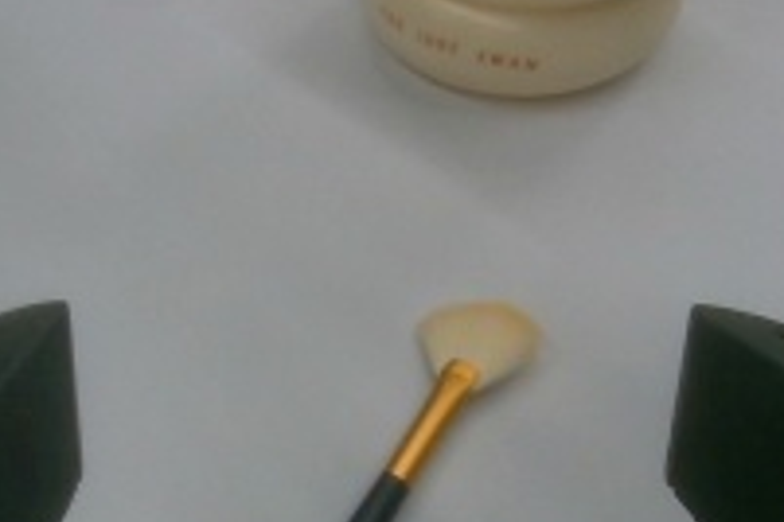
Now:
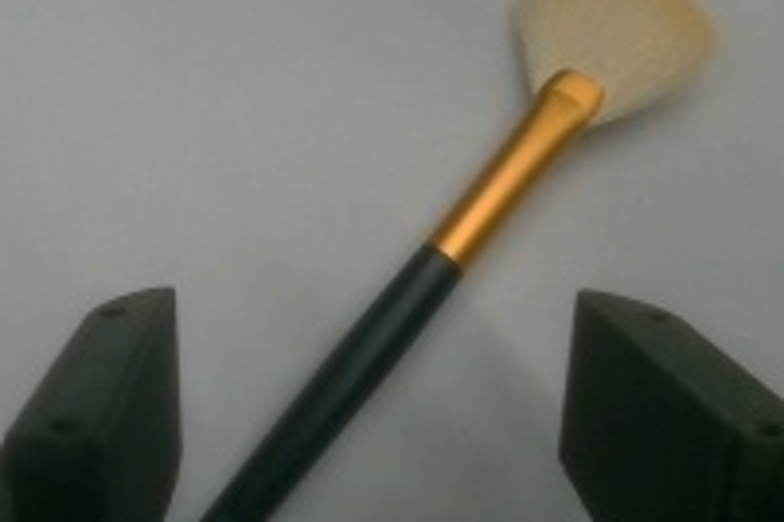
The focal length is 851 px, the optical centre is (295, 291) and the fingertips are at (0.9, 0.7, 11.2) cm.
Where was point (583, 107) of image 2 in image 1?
[468, 380]
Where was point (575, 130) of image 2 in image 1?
[465, 395]
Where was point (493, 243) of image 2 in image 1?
[427, 467]
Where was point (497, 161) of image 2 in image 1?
[420, 417]
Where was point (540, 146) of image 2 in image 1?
[446, 405]
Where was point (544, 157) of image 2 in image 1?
[449, 412]
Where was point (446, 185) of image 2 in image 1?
[386, 438]
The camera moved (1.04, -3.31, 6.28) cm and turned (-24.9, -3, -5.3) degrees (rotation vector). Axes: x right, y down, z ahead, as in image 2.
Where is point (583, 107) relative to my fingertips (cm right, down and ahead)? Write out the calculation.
In image 1: (468, 380)
Lens distortion: small
Corrected for the turn = (468, 380) rotated by (24.9, 3, 5.3) degrees = (533, 18)
Disparity in y = 18 - 107 = -89 px
Pixels from centre = 18 - 291 = -273 px
Depth = (focal length * move down - pixels from centre * move ahead) / disparity = (851 * (-3.31) - (-273) * 6.28) / (-89) = (-2816.81 - (-1714.44)) / (-89) = -1102.37 / (-89) = 12.4 cm
Right of the camera = (x - centre x) * depth / focal length = (583 - 295) * 12.4 / 851 = 4.2 cm
Down from the camera = (y - centre y) * depth / focal length = (107 - 291) * 12.4 / 851 = -2.7 cm
From the fingertips = (right, down, depth) - fingertips = (4.2, -2.7, 12.4) - (0.9, 0.7, 11.2) = (3.3, -3.4, 1.2) cm
Is that point where the fingertips would close? no
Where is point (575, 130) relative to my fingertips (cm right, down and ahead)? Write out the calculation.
In image 1: (465, 395)
Lens distortion: small
Corrected for the turn = (465, 395) rotated by (24.9, 3, 5.3) degrees = (527, 34)
Disparity in y = 34 - 130 = -96 px
Pixels from centre = 34 - 291 = -257 px
Depth = (focal length * move down - pixels from centre * move ahead) / disparity = (851 * (-3.31) - (-257) * 6.28) / (-96) = (-2816.81 - (-1613.96)) / (-96) = -1202.85 / (-96) = 12.5 cm
Right of the camera = (x - centre x) * depth / focal length = (575 - 295) * 12.5 / 851 = 4.1 cm
Down from the camera = (y - centre y) * depth / focal length = (130 - 291) * 12.5 / 851 = -2.4 cm
From the fingertips = (right, down, depth) - fingertips = (4.1, -2.4, 12.5) - (0.9, 0.7, 11.2) = (3.2, -3.1, 1.3) cm
Is that point where the fingertips would close? no
